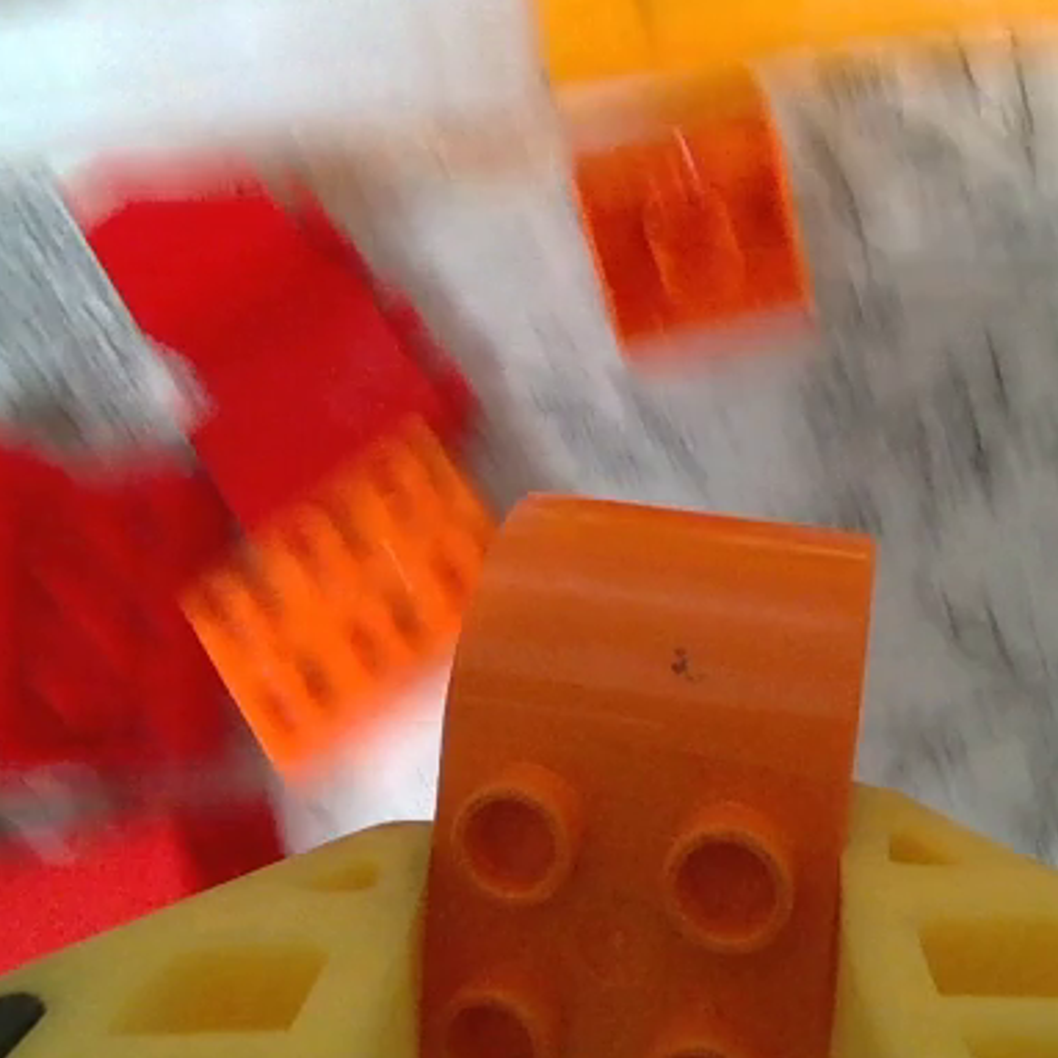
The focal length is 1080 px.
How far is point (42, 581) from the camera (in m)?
0.171
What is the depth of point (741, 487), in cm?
17.6
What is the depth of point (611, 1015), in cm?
7.7
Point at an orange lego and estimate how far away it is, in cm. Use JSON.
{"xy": [658, 675], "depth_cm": 7.8}
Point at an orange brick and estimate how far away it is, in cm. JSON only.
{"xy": [689, 214], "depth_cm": 16.4}
